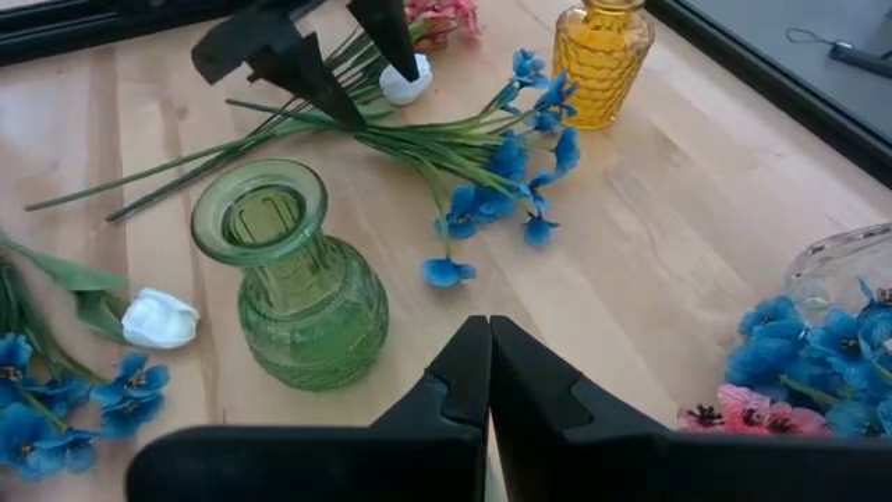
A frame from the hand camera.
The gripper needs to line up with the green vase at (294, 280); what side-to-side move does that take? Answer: left 7.3cm
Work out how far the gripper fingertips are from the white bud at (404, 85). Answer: 32.4cm
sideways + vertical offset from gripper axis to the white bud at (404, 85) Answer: left 4.8cm, up 5.5cm
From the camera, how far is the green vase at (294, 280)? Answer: 18.4cm
